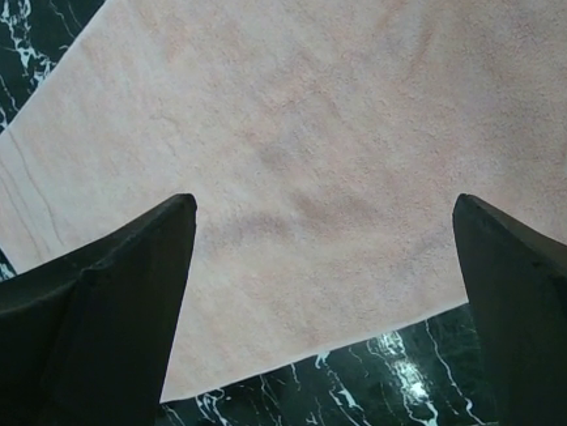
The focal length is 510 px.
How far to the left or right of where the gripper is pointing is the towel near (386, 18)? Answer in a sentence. In the left-right direction, the towel is displaced from the claw by 1.4 inches right.
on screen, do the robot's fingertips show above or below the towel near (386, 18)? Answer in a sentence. The robot's fingertips appear below the towel near (386, 18) in the 2D image.
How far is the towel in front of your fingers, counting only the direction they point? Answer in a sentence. The forward distance from the fingertips along the approach axis to the towel is 6.8 inches.
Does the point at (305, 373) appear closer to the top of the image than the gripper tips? No.
